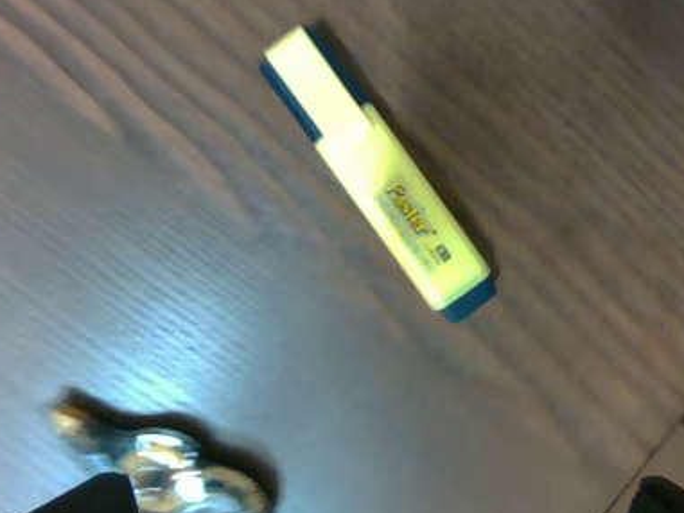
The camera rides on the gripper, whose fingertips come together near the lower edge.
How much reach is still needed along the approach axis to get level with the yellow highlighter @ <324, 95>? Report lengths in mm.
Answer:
136
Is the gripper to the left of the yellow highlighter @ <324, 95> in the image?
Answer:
no
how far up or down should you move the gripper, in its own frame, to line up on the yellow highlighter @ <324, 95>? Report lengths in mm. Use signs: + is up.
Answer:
48
